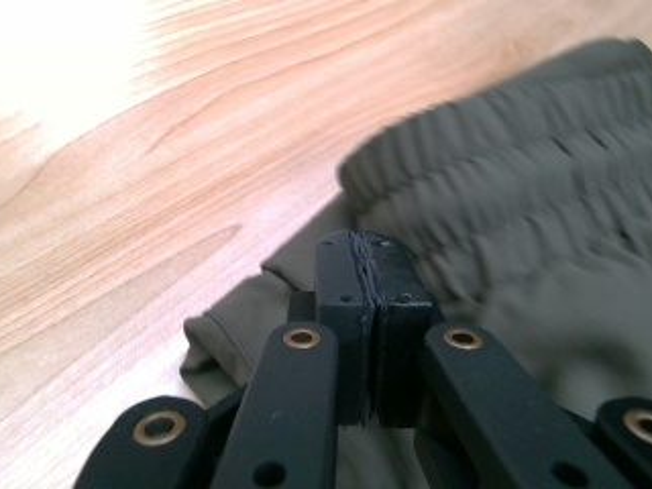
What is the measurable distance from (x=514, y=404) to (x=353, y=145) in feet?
0.507

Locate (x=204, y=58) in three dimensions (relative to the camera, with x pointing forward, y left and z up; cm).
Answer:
(19.9, 5.5, 8.5)

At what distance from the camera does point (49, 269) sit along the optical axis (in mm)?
145

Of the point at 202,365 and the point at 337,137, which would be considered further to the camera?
the point at 337,137

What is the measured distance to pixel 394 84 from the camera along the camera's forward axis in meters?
0.221

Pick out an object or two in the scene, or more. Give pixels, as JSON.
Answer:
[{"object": "shorts", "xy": [579, 233]}]

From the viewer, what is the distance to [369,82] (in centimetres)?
21.7

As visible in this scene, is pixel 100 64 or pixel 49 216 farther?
pixel 100 64

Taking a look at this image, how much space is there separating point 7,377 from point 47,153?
0.081 meters

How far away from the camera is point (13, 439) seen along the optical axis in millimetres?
123

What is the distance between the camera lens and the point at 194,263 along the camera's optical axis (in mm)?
157

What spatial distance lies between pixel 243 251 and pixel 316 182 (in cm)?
4.4

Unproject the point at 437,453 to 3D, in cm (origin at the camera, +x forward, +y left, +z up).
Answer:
(7.0, -1.8, -3.3)

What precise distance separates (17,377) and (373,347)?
11.3cm

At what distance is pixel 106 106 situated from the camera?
6.93 inches

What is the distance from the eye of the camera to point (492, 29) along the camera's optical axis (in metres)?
0.260

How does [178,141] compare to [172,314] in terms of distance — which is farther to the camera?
[178,141]

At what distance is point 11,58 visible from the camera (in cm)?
17.4
